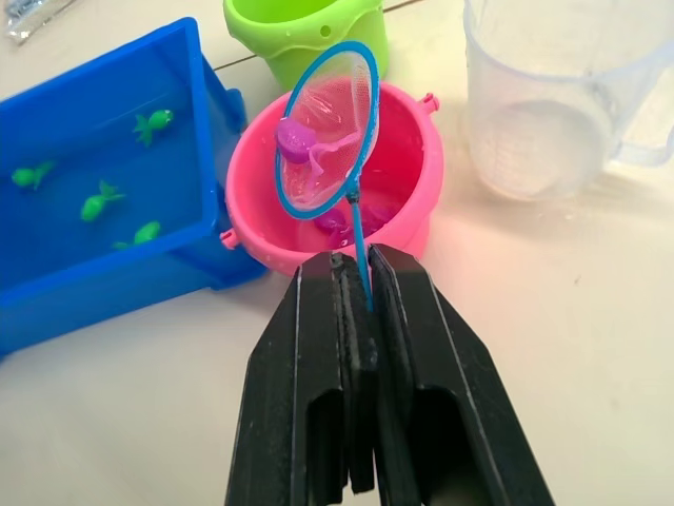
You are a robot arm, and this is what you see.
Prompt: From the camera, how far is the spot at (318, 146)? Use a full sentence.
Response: The spot at (318, 146) sits 0.179 m from the camera.

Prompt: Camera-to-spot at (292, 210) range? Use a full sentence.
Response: Along the camera's viewing axis, the spot at (292, 210) is 0.178 m out.

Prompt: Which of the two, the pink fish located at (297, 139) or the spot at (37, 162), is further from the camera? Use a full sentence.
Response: Of the pink fish located at (297, 139) and the spot at (37, 162), the one farther from the camera is the spot at (37, 162).

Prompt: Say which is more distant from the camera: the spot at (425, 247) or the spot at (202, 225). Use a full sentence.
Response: Of the spot at (425, 247) and the spot at (202, 225), the one with the larger depth is the spot at (425, 247).

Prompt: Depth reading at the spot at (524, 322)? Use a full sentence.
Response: From the lens, the spot at (524, 322) is about 0.229 m away.

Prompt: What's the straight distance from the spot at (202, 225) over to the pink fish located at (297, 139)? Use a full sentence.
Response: Going straight from the spot at (202, 225) to the pink fish located at (297, 139) covers 0.073 m.

